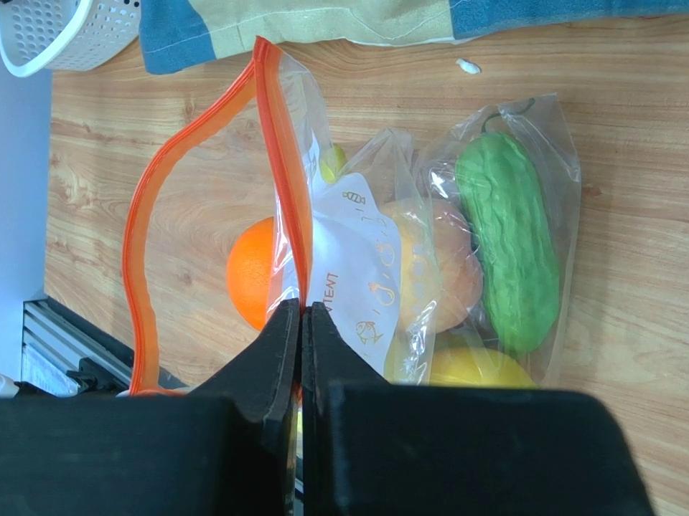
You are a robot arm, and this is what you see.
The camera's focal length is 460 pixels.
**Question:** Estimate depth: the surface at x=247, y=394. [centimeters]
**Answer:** Looks like 7.6 centimeters.

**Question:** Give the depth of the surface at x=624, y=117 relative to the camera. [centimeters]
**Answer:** Maybe 26.3 centimeters.

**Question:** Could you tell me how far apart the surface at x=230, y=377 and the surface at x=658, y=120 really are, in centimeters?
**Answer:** roughly 26.8 centimeters

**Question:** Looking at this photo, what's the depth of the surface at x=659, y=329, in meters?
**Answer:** The surface at x=659, y=329 sits about 0.261 meters away.

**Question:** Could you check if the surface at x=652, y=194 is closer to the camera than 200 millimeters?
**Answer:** no

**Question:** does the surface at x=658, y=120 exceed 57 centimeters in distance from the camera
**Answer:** no

